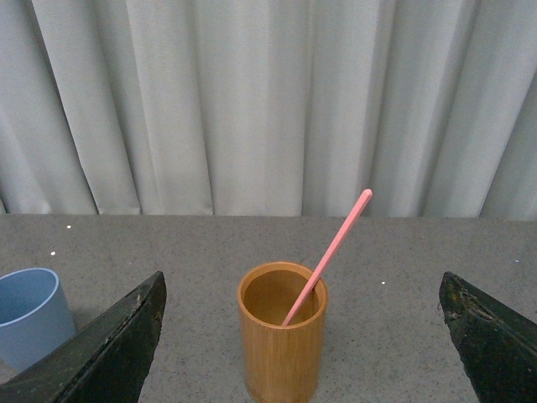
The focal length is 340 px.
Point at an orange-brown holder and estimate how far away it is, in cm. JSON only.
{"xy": [283, 340], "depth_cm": 27.3}
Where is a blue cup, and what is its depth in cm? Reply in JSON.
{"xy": [29, 315], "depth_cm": 31.1}
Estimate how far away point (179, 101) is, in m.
0.52
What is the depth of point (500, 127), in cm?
55.2
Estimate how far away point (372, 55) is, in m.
0.50
